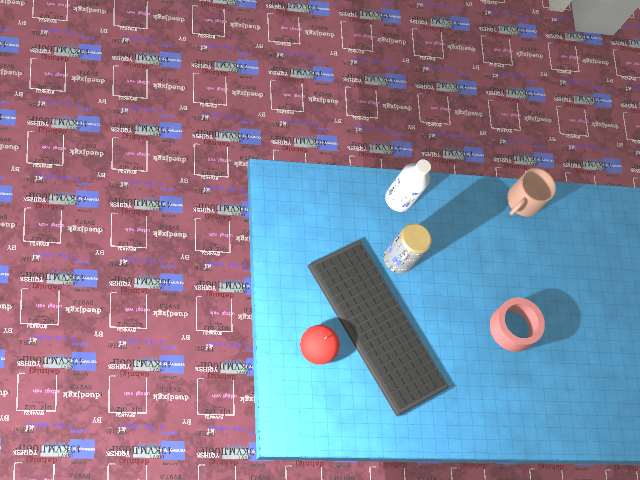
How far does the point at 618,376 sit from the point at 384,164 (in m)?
1.218

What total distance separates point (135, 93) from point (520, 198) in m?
1.310

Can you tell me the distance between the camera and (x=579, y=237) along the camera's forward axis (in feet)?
9.534

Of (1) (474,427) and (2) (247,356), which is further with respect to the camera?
(2) (247,356)

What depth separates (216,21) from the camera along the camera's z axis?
12.603 feet

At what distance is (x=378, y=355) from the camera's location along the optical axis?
2.648m

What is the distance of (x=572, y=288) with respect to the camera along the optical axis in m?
2.850

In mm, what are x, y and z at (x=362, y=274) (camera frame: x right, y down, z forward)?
(88, 72, 2708)

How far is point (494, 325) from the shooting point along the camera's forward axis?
2.736m

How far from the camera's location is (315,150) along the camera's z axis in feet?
12.341

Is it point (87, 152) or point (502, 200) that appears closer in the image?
point (502, 200)

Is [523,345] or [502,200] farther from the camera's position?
[502,200]

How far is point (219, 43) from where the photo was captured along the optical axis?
12.516 ft

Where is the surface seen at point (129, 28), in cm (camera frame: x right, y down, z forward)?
(-54.7, -60.8, 375.4)

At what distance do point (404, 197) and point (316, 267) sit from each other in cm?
24.3

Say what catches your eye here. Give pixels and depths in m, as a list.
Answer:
- can (407, 248): 2.643 m

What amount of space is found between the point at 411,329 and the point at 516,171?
1.346 m

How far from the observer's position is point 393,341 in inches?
105.05
